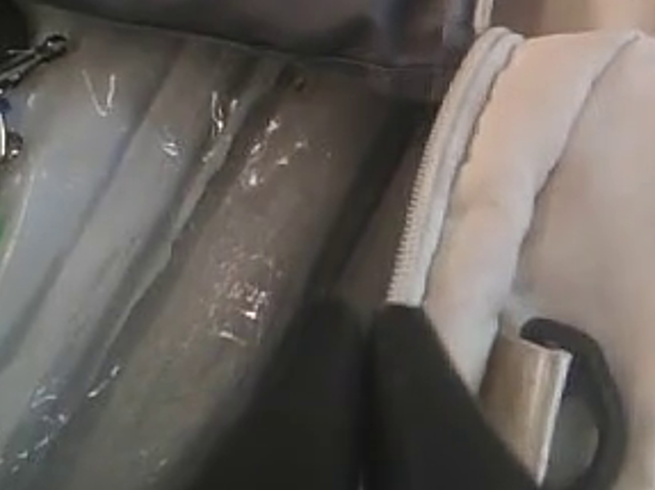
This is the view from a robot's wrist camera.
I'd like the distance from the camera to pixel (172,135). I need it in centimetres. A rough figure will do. Around 34 centimetres.
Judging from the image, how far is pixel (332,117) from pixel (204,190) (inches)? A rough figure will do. Around 2 inches.
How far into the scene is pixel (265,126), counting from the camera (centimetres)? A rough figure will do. Around 34 centimetres.
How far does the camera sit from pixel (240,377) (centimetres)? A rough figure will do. Around 33 centimetres.
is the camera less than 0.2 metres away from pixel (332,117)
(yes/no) No.
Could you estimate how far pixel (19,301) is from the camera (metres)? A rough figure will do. Around 0.33 metres.
